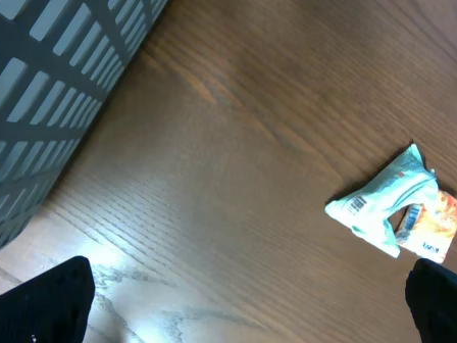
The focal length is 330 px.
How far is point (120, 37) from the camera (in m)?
0.233
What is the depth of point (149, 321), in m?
0.341
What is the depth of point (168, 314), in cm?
34.4
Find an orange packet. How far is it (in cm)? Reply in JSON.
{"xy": [427, 227], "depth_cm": 36.2}
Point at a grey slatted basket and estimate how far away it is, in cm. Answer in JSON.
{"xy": [13, 99], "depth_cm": 14.6}
